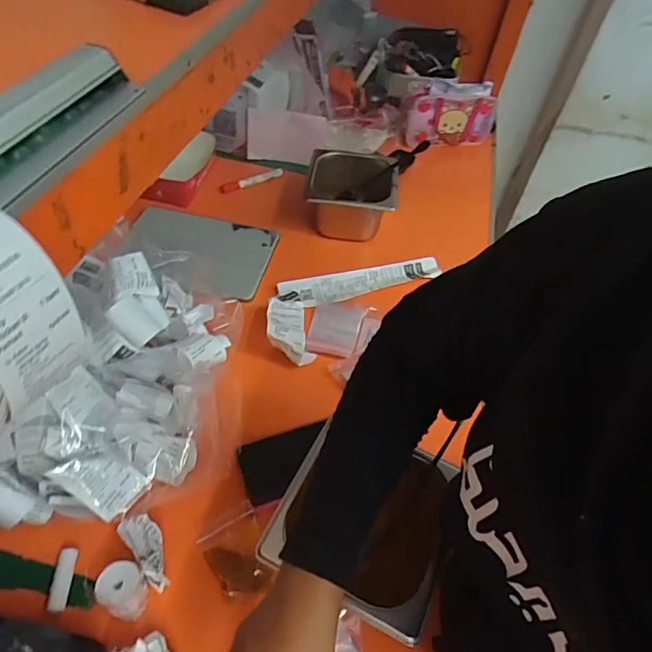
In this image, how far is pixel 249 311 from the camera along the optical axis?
766mm

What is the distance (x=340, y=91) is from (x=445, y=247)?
2.047 ft

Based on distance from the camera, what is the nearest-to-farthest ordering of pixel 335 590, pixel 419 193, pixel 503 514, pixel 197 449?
1. pixel 503 514
2. pixel 335 590
3. pixel 197 449
4. pixel 419 193

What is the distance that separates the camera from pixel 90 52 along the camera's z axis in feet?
1.082

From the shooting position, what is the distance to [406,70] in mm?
1241

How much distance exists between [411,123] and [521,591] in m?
1.069

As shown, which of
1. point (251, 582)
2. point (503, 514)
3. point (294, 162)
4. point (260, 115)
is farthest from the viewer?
point (294, 162)

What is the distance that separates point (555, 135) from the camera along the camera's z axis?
4.605ft

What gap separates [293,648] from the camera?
0.327m

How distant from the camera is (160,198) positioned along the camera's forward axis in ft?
3.041

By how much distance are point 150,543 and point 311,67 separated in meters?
0.979

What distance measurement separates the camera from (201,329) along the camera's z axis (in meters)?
0.675

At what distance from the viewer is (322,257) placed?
1431 millimetres

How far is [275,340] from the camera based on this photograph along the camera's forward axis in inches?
27.01

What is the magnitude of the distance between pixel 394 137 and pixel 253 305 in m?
0.600

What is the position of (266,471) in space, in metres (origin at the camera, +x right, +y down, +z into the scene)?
(-0.116, 0.283, 0.938)

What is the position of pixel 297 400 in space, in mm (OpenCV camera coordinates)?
(-39, 104, 670)

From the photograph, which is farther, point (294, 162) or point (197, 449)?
point (294, 162)

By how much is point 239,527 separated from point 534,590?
343 millimetres

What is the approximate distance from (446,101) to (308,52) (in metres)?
0.334

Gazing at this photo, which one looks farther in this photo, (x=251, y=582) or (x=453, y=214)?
(x=453, y=214)

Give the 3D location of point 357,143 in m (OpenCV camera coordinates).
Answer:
(0.072, -0.413, 1.093)

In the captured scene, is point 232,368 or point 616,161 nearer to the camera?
point 232,368
